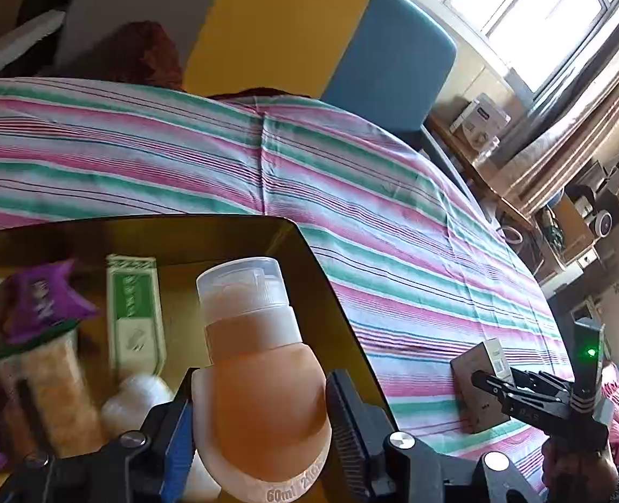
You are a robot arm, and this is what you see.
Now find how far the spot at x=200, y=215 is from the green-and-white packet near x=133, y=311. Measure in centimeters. 8.2 centimeters
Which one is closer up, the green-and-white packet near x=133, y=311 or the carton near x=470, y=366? the green-and-white packet
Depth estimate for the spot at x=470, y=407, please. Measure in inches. 12.6 inches
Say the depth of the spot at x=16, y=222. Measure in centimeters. 18.5 centimeters
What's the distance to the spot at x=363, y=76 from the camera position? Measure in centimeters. 87.6 centimeters
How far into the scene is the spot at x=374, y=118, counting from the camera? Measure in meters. 0.972 meters
